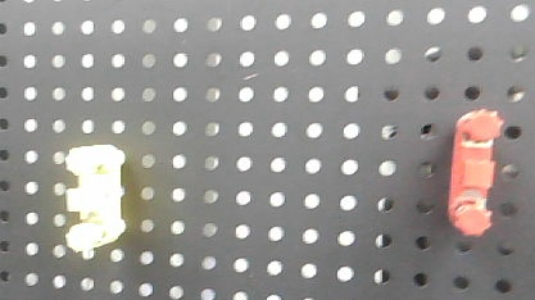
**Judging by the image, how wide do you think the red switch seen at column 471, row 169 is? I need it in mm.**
Close to 18mm.

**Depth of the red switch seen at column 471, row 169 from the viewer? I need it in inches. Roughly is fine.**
The red switch seen at column 471, row 169 sits about 10in away.

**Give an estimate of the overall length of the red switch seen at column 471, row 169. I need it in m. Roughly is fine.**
around 0.05m

